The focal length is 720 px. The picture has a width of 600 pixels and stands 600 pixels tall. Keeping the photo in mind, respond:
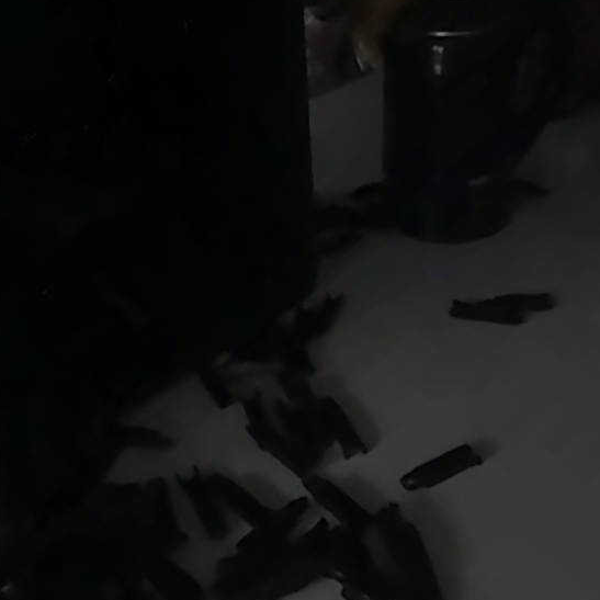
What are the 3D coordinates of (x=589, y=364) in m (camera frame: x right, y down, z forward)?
(0.249, 0.056, 0.643)

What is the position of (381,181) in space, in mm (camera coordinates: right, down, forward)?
(100, -147, 896)

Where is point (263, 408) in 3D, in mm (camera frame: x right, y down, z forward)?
(-31, 92, 610)

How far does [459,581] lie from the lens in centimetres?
48.0

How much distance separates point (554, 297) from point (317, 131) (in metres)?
0.40

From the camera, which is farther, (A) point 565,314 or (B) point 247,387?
(A) point 565,314

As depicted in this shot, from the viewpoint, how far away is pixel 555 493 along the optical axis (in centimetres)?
57.0

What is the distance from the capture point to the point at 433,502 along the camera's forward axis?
53.2 cm

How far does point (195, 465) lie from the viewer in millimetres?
564

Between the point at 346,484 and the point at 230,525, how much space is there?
90 mm

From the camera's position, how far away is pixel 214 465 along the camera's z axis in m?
0.56

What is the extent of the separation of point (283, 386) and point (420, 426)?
0.392 ft

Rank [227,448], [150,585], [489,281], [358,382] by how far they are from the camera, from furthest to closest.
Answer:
[489,281] → [358,382] → [227,448] → [150,585]

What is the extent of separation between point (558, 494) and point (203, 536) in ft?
0.90

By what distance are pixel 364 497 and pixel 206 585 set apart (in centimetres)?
12.9

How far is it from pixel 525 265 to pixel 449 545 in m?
0.36

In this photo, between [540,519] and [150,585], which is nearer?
[150,585]

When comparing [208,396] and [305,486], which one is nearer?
[305,486]

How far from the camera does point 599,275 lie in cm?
76.5

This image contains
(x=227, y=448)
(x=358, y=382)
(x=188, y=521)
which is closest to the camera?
(x=188, y=521)

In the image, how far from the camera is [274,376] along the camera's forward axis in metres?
0.64

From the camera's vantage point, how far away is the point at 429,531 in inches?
20.03

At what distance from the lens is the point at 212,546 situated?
50.1cm
